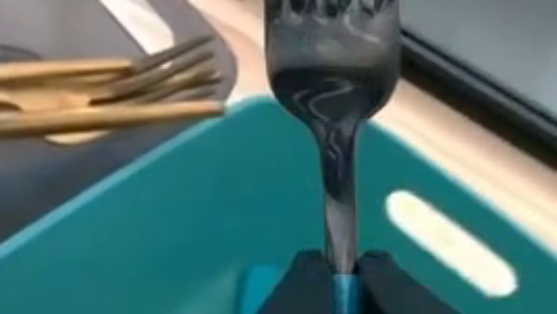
<question>Let me know the depth of point [331, 38]. I need it in cm.</question>
<answer>11.4</answer>
<question>Is point [362, 80] nearer the camera than point [487, 252] is? True or false?</question>
<answer>True</answer>
<question>Point [165, 107] — depth (cm)?</question>
<answer>19.2</answer>
<question>Could you work out the distance between point [362, 80] and point [528, 277] (cm)?</question>
<answer>12.1</answer>
<question>What's the as-the-crow-flies distance from point [331, 38] to point [104, 55] (cm)?</question>
<answer>16.6</answer>
<question>how far apart point [487, 252] and point [518, 121]
I need it in cm.</question>
<answer>16.6</answer>
